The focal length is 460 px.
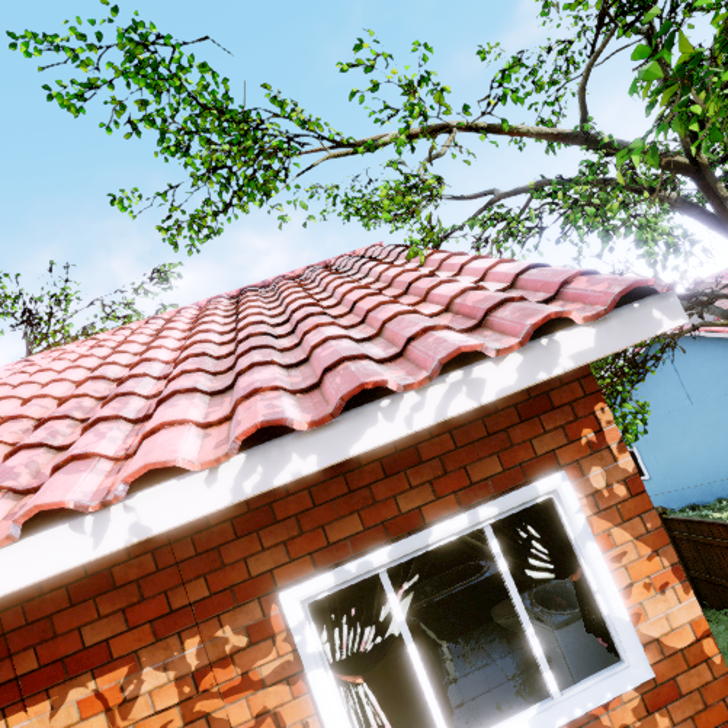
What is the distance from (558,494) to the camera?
3.00 meters

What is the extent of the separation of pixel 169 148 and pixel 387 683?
887 centimetres

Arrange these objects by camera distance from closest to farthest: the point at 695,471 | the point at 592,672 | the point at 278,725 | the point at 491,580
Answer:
the point at 278,725
the point at 592,672
the point at 491,580
the point at 695,471

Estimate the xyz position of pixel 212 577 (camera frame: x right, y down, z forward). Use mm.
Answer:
(-917, 1306, 2776)

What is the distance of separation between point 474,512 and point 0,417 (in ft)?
14.1

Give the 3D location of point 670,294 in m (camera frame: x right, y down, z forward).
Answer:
(1.80, -0.40, 2.70)

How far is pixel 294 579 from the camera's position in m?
2.80

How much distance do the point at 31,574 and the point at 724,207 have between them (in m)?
11.9

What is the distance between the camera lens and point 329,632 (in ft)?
9.51

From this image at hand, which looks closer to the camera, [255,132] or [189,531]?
[189,531]

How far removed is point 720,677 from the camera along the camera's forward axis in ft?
9.16

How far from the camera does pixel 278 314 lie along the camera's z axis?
5198 millimetres

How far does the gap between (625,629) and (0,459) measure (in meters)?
4.34

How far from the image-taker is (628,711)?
2717mm

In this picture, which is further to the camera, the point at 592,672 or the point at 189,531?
the point at 592,672

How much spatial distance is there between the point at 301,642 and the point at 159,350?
3.28 m

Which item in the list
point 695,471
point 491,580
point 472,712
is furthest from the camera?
point 695,471

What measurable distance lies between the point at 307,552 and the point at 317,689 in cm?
78

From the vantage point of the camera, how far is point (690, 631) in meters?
2.85

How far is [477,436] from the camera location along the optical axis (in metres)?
3.07

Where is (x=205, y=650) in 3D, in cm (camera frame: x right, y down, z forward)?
(-94, 171, 268)

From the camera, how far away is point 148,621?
2.70 meters

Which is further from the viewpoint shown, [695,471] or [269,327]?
[695,471]
